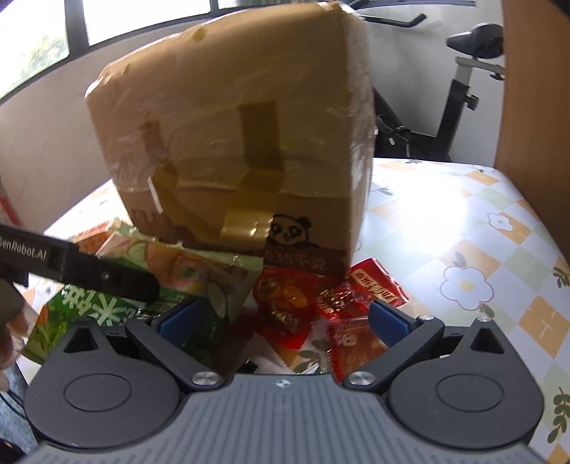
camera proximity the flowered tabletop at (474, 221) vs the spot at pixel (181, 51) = The spot at pixel (181, 51).
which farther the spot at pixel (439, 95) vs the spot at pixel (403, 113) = The spot at pixel (403, 113).
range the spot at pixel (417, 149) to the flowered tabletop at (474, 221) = 72.8 centimeters.
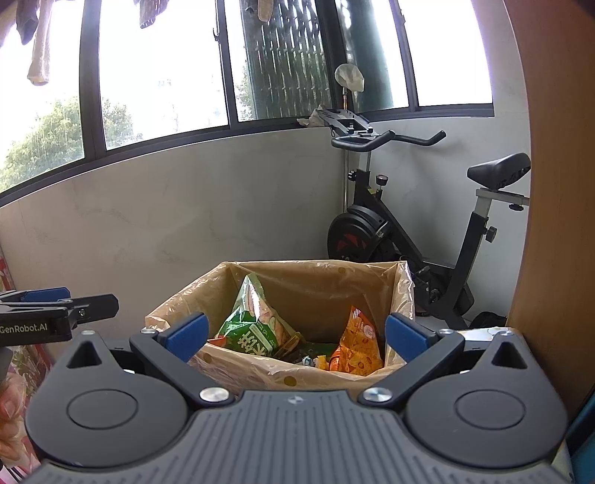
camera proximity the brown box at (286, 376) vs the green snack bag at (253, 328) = The brown box.
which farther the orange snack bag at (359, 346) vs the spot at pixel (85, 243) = The spot at pixel (85, 243).
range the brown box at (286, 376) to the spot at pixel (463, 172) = 116.9 centimeters.
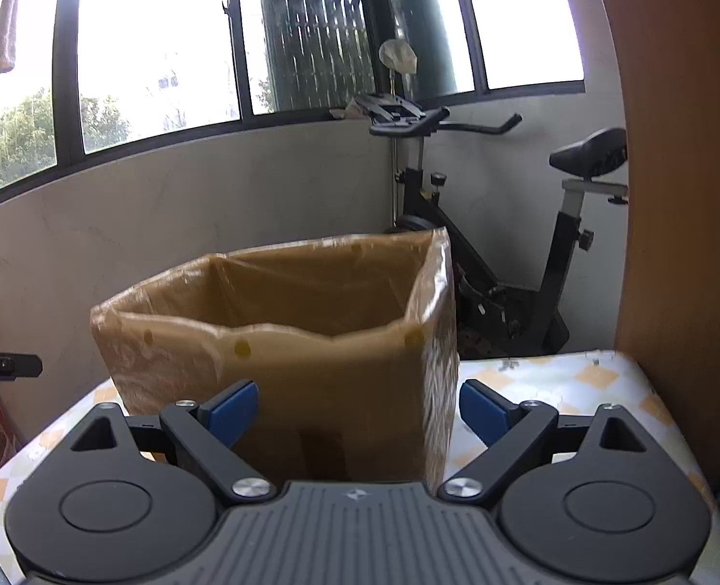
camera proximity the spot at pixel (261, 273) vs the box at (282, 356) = The box at (282, 356).
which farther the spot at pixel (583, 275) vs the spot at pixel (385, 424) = The spot at pixel (583, 275).
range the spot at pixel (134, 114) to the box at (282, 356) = 143.9 centimeters.
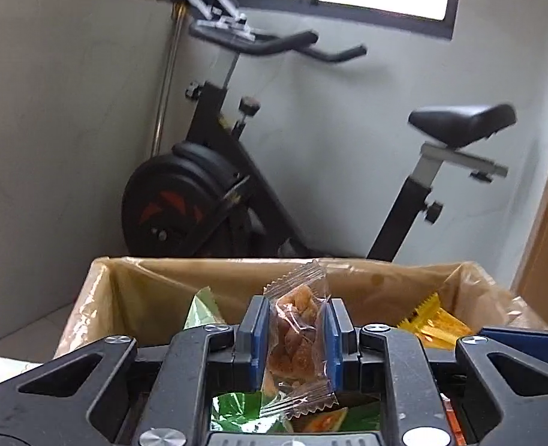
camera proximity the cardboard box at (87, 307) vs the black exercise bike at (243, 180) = The cardboard box.
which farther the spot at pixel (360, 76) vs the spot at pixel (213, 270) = The spot at pixel (360, 76).
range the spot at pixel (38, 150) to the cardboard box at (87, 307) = 105.8 centimeters.
